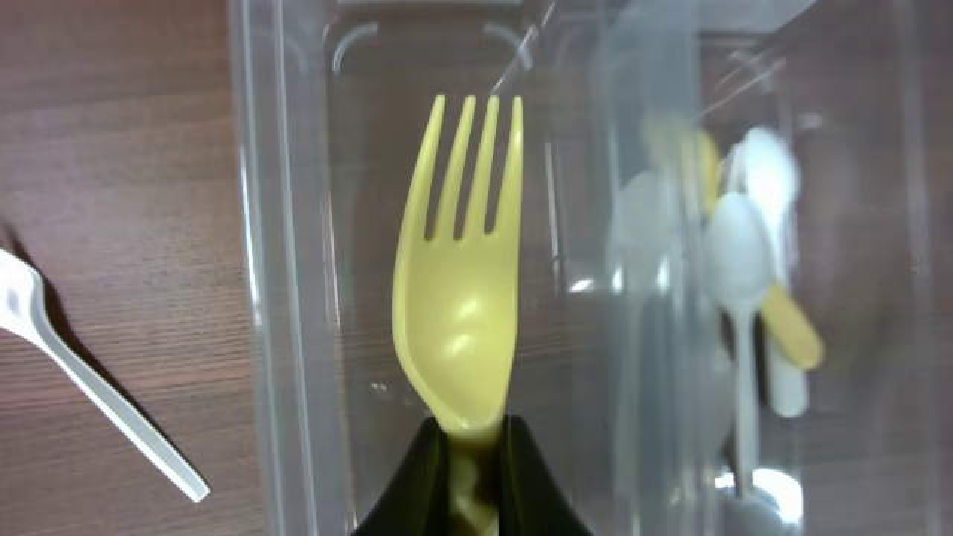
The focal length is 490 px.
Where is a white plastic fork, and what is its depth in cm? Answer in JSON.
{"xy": [24, 320], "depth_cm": 21.8}
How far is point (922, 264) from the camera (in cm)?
28.5
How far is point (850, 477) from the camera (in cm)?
27.8
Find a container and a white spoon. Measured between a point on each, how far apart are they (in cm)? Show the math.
Container: pixel (633, 72), depth ~ 26.0 cm
White spoon: pixel (736, 237), depth ~ 26.0 cm
Gap in the image plane ~ 10.5 cm
Depth gap = 26.0 - 26.0 = 0.0 cm
Total distance = sqrt(gap in the image plane**2 + depth gap**2) = sqrt(10.5**2 + 0.0**2) = 10.5 cm
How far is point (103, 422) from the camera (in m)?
0.224
